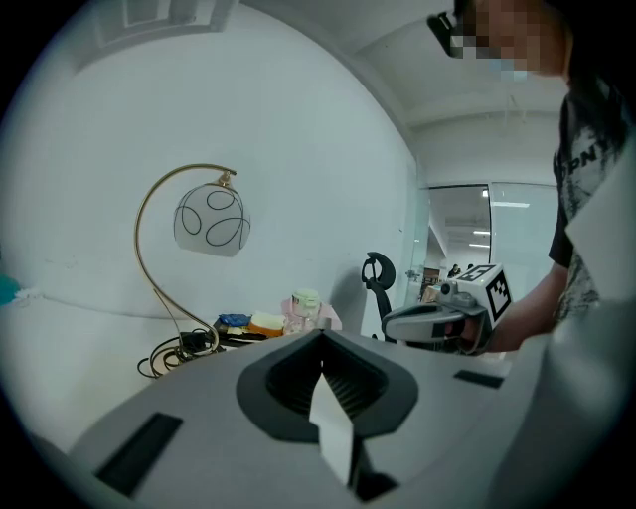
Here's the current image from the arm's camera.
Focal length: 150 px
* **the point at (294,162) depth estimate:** 0.57 metres
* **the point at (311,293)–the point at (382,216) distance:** 0.93 metres
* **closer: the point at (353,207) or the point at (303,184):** The point at (303,184)
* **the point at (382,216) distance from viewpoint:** 1.05 metres
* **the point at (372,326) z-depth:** 1.15 metres
